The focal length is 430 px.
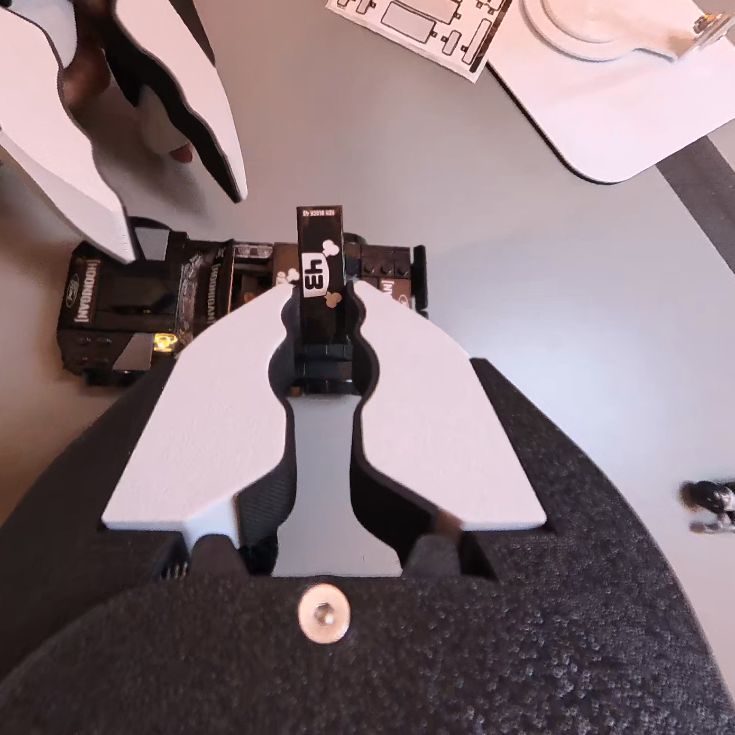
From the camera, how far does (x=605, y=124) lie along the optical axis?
26.5 centimetres

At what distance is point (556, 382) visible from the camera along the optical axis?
0.773 ft

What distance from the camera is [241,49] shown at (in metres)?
0.23

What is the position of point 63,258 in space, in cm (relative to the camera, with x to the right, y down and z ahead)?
(-15.2, -5.4, 19.2)

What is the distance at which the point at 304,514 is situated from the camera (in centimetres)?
20.0

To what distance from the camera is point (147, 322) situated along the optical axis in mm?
172

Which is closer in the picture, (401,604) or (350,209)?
(401,604)

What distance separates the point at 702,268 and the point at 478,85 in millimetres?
171

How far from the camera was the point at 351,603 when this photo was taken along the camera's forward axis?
5.4 centimetres

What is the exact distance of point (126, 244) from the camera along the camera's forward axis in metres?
0.15

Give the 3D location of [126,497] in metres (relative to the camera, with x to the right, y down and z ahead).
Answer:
(-0.038, 0.020, 0.066)

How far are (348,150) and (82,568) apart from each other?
23.3cm

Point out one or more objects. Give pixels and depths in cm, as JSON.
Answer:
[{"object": "tile", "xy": [320, 263], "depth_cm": 14.0}]

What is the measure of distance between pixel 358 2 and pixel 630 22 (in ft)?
0.59

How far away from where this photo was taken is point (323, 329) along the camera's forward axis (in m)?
0.14

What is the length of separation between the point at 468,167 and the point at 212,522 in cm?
24.3
